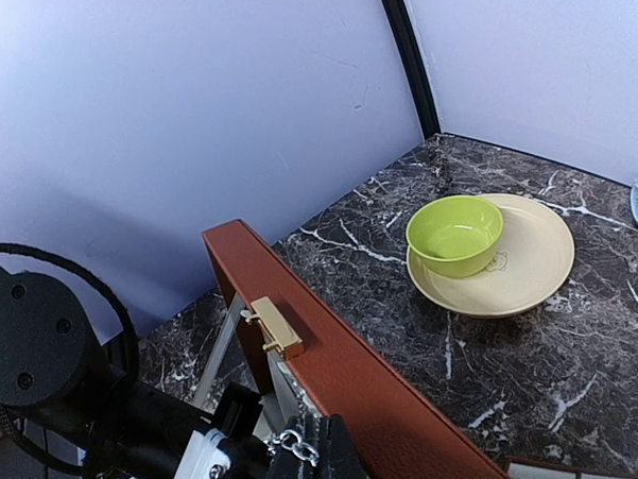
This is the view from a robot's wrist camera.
From the lens, point (391, 424) is about 9.5 centimetres away.
From the viewpoint of this photo, point (248, 253) is 19.2 centimetres away.
In camera coordinates, point (188, 135) has a depth of 51.2 centimetres.
The distance from the camera to point (106, 269) is 51.3 centimetres.
Point (254, 9) appears at a camera distance of 48.6 centimetres.
Point (126, 131) lies at roughly 46.1 centimetres from the camera.
Looking through the camera, point (179, 446) is about 15.4 centimetres away.
Between point (179, 446) and point (126, 131), the distance is 45.4 centimetres.
